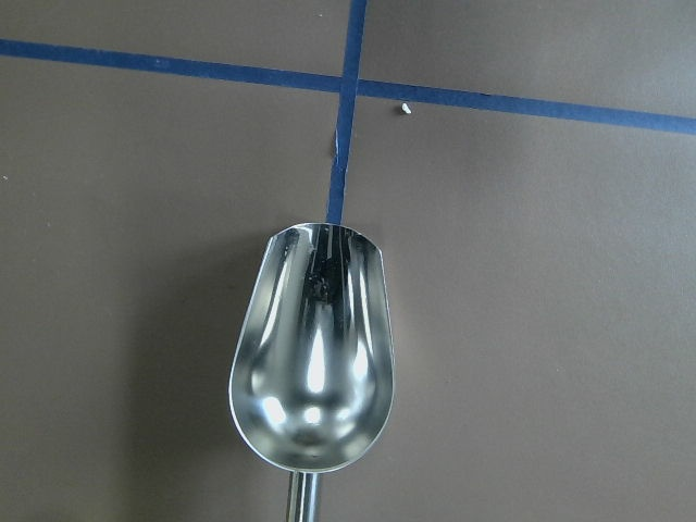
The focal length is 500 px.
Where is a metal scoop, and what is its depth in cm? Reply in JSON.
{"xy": [312, 367], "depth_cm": 30.9}
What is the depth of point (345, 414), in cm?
30.6
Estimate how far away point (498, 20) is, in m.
0.32
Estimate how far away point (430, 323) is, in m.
0.34
